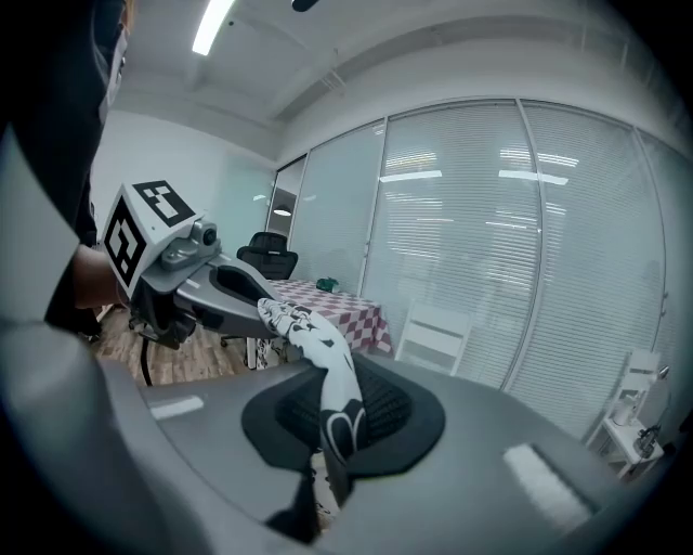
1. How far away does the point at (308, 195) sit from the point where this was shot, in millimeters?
Roughly 1741 millimeters from the viewpoint.
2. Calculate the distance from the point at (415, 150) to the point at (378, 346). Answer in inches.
roughly 56.4 inches
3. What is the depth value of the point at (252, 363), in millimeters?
Roughly 1141 millimeters.
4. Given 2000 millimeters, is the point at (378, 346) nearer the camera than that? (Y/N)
Y.
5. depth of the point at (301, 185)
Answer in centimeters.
I'd say 184.3 centimeters.
